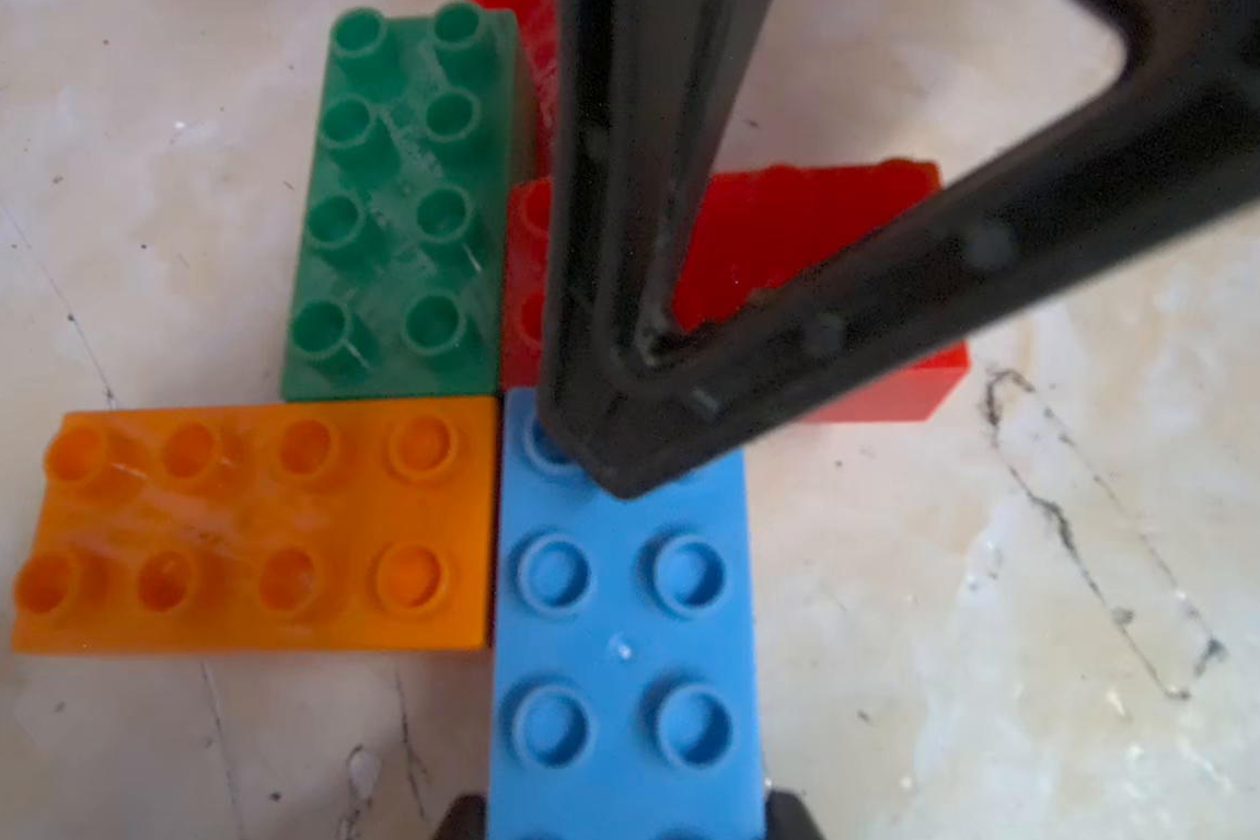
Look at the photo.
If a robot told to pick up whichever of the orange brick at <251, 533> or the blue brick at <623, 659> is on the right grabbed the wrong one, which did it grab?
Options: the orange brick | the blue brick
the orange brick
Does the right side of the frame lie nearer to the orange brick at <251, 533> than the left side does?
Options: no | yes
no
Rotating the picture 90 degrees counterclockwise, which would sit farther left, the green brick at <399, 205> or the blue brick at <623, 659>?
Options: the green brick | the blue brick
the green brick
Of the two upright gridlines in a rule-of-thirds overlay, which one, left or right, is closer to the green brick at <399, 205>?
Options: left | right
left
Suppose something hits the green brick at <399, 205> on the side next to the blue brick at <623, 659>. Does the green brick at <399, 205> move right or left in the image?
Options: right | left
left
